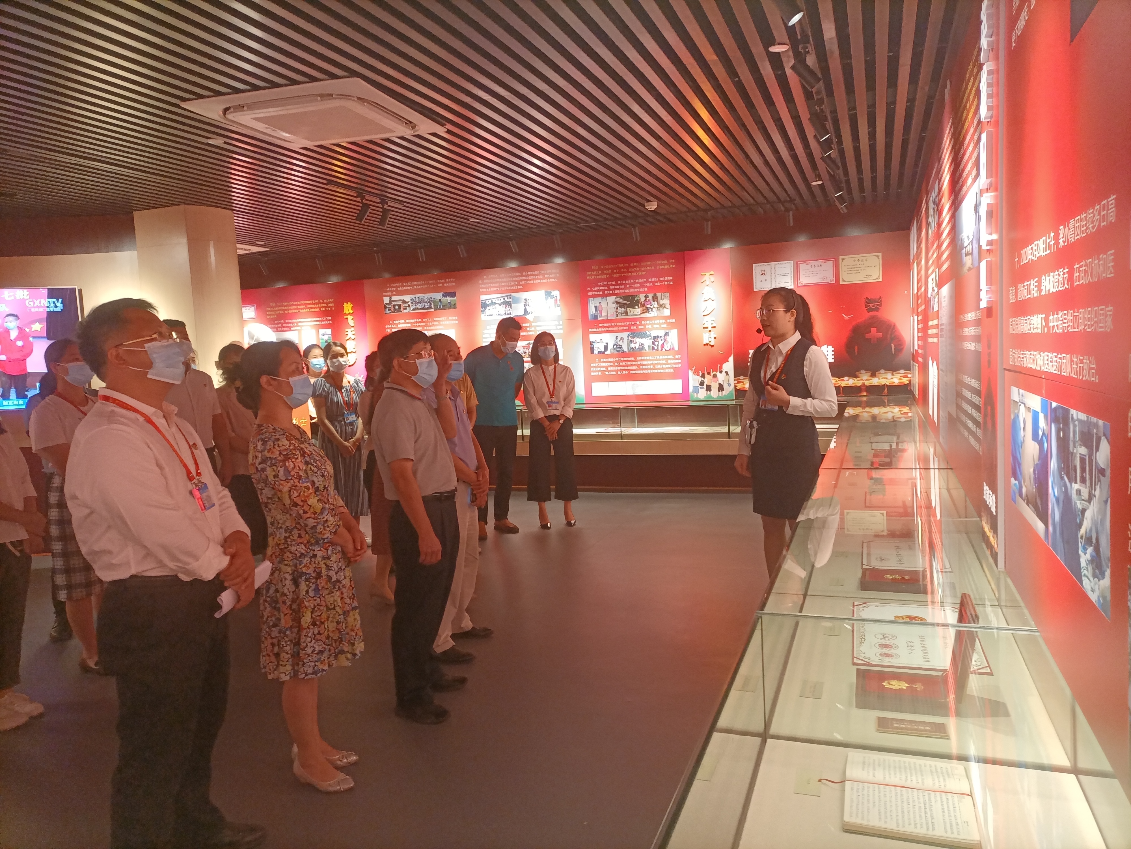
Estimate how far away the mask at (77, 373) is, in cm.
405.0
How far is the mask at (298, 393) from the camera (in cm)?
293.0
